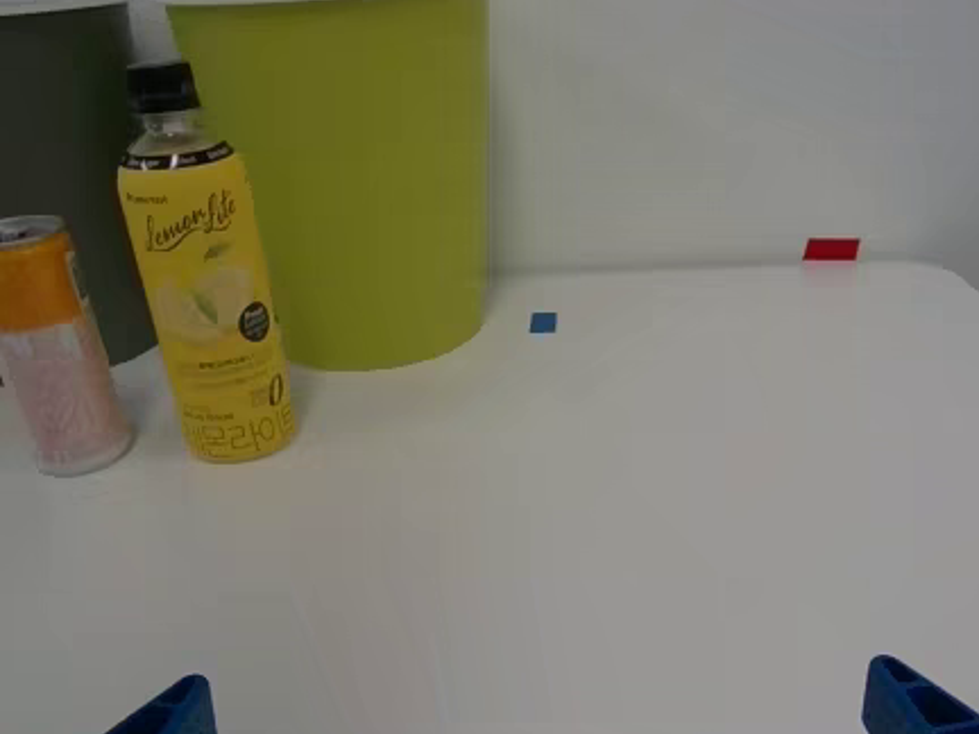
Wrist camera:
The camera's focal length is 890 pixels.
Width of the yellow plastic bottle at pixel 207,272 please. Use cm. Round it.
6 centimeters.
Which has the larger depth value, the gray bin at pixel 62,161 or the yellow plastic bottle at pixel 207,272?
The gray bin.
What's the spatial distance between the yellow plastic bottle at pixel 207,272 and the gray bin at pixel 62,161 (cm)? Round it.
18 centimeters.
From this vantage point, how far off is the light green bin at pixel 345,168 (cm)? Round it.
52 centimeters.
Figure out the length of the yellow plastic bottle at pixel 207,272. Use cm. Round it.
20 centimeters.
